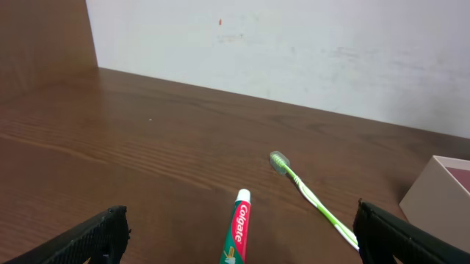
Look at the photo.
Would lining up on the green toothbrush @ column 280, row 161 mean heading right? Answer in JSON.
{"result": true}

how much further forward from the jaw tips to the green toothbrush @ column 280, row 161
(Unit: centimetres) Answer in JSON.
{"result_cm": 23.9}

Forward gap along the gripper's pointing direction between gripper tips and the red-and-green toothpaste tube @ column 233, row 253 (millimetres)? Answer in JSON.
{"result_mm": 88}

